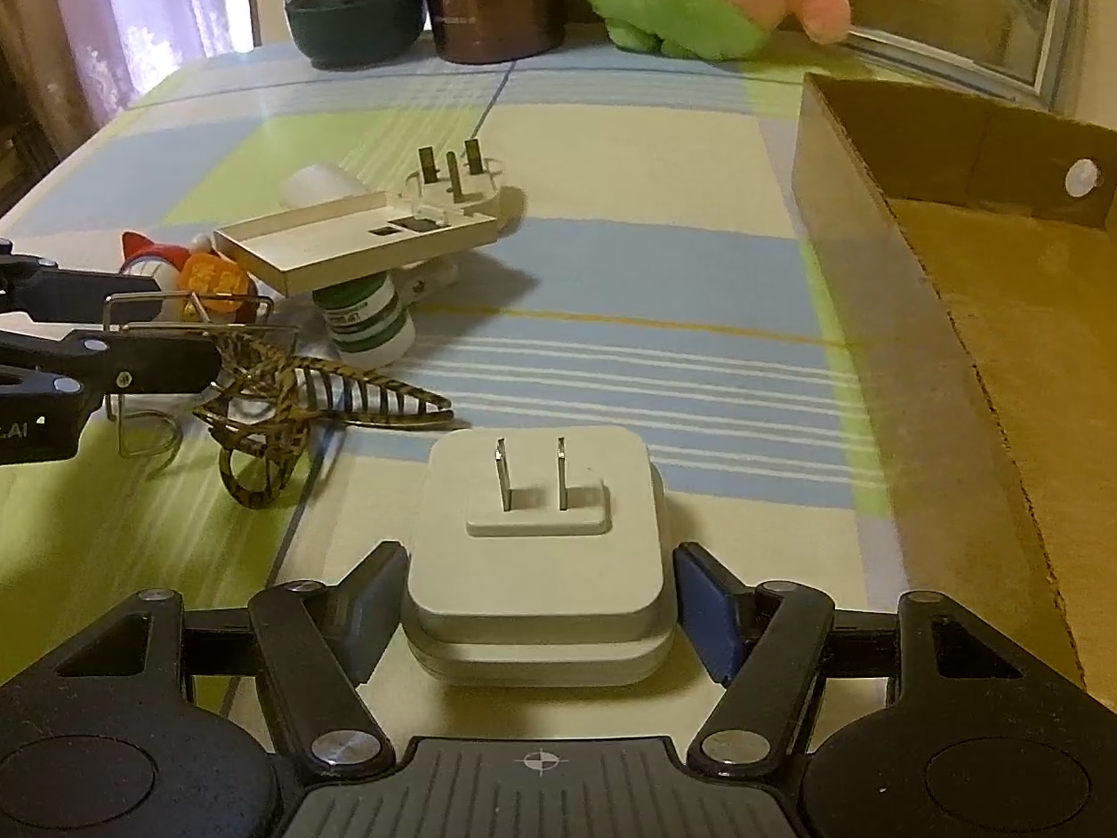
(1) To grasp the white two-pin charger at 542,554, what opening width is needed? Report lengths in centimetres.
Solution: approximately 5.1 centimetres
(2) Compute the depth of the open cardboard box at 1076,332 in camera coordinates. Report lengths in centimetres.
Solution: approximately 22.6 centimetres
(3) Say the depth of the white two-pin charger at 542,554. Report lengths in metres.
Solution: approximately 0.128 metres
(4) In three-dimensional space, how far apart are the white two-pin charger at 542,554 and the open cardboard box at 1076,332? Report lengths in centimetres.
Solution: approximately 26.8 centimetres
